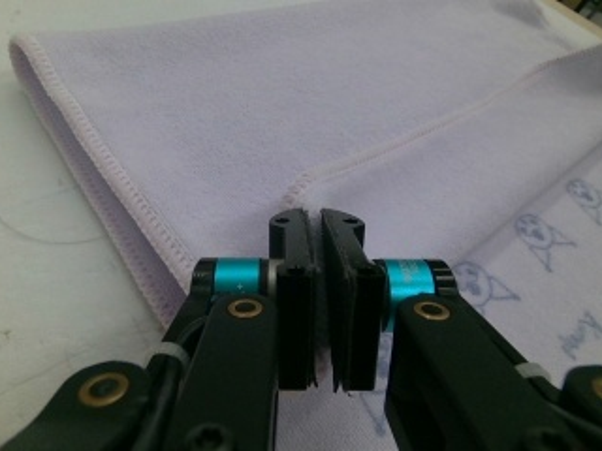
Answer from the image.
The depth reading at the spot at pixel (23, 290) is 4.5 inches.
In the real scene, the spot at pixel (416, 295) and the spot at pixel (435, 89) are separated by 7.8 inches, point to point.
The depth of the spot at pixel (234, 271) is 3.3 inches.
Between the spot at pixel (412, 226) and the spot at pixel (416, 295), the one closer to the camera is the spot at pixel (416, 295).
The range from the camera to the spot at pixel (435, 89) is 9.5 inches.
